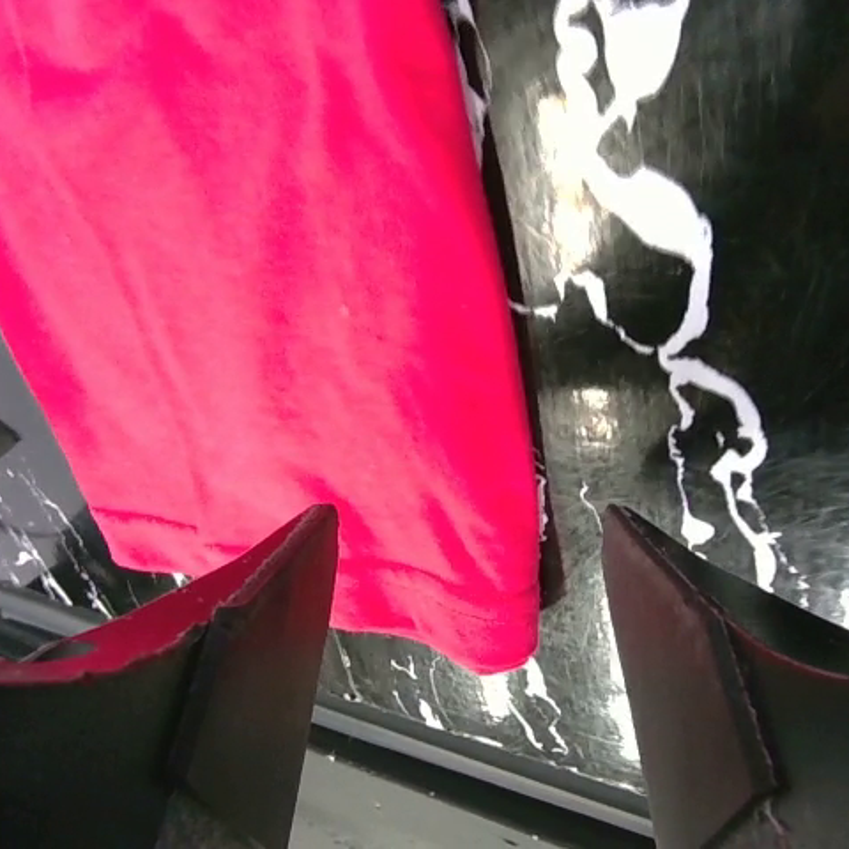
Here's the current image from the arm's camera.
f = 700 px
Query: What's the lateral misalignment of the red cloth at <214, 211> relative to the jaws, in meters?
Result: 0.062 meters left
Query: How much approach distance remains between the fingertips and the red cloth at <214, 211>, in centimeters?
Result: roughly 6.9 centimeters
